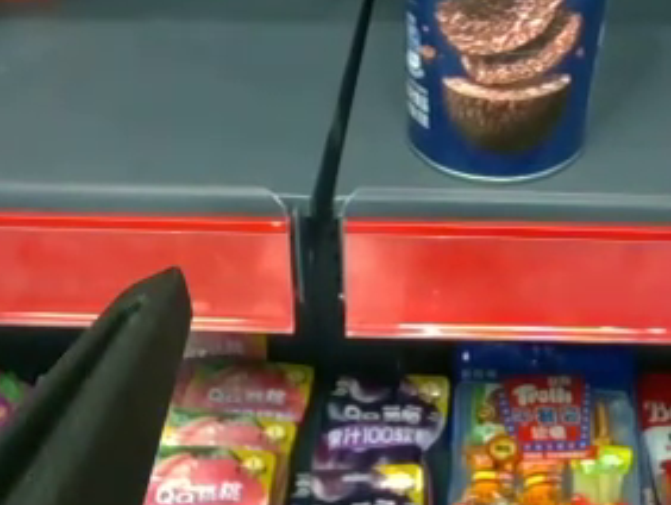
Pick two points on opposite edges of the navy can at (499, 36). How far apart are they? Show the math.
Real size ≈ 6.1 cm
Edge pixels: (408, 36), (600, 36)
Size in pixels = 600 - 408 = 192 px
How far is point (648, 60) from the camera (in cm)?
33.2
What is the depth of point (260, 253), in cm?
26.4
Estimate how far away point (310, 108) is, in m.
0.306
